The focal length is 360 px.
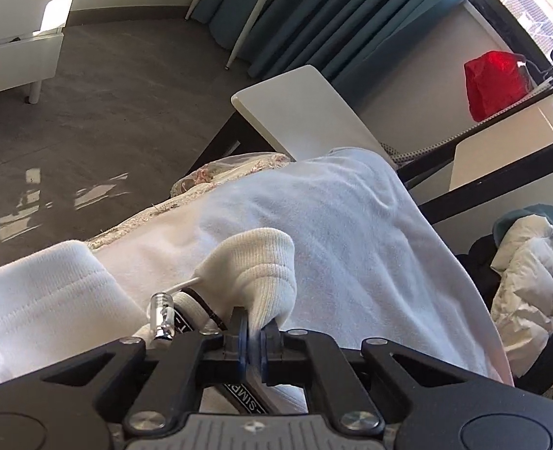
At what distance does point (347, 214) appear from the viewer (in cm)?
28.0

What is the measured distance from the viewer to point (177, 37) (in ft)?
4.53

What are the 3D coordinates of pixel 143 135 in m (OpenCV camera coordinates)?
(-0.412, -0.280, 1.054)

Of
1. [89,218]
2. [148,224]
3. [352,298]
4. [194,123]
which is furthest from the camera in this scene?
[194,123]

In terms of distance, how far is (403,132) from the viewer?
1310 millimetres

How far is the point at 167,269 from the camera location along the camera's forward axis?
187 millimetres

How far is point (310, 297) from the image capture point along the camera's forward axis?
0.23 m

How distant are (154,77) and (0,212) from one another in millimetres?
746

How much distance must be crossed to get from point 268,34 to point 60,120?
0.92 meters

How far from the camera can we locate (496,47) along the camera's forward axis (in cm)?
97.0

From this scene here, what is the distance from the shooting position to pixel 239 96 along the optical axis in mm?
707

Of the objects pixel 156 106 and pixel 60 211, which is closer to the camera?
pixel 60 211

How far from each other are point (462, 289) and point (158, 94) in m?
1.16

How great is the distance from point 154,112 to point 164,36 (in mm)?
480

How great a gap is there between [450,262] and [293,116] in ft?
1.79

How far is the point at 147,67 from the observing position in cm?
119.9

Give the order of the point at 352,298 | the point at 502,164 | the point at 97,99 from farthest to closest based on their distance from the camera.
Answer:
the point at 97,99
the point at 502,164
the point at 352,298

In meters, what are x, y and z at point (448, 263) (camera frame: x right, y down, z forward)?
(0.166, 0.037, 0.320)

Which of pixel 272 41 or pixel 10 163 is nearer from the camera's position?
pixel 10 163

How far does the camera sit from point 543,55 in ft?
2.93

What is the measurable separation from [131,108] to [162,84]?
196 mm

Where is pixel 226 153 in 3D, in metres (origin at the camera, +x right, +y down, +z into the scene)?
(-0.113, -0.163, 0.807)

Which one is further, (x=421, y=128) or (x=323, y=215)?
(x=421, y=128)
